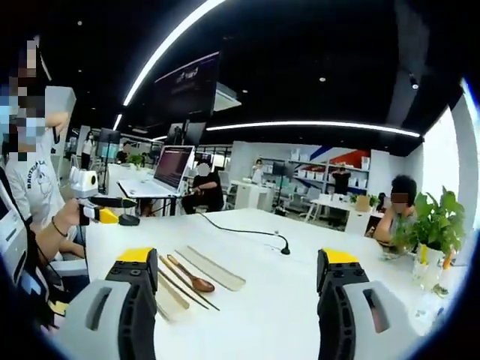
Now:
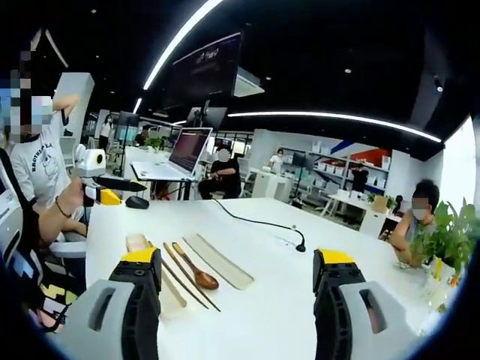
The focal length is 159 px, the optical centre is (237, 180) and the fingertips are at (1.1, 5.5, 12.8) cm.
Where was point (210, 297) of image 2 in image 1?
[208, 298]
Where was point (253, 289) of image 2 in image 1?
[246, 289]
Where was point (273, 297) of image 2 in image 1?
[265, 295]
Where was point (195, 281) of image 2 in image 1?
[192, 286]
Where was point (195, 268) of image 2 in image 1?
[191, 275]
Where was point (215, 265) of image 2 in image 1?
[209, 272]
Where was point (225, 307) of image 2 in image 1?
[223, 307]
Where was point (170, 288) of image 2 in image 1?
[171, 293]
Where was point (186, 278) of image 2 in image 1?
[184, 284]
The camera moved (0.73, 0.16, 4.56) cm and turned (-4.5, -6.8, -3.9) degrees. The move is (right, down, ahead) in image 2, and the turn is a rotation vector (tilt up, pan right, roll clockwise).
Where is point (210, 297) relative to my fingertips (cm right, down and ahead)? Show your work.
In image 1: (208, 298)
Lens distortion: too large to triangulate
Estimated depth: about 23.8 cm
Right of the camera: about -5.2 cm
Down from the camera: about 22.1 cm
From the fingertips = (right, down, depth) - fingertips = (-5.2, 22.1, 23.8) - (1.1, 5.5, 12.8) = (-6.3, 16.6, 11.0) cm
Between the fingers? no
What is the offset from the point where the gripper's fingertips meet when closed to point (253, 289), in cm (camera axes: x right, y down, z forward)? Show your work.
In image 1: (246, 289)
Lens distortion: too large to triangulate
Estimated depth: about 28.1 cm
Right of the camera: about 3.3 cm
Down from the camera: about 23.3 cm
From the fingertips = (right, down, depth) - fingertips = (3.3, 23.3, 28.1) - (1.1, 5.5, 12.8) = (2.2, 17.8, 15.3) cm
Between the fingers? no
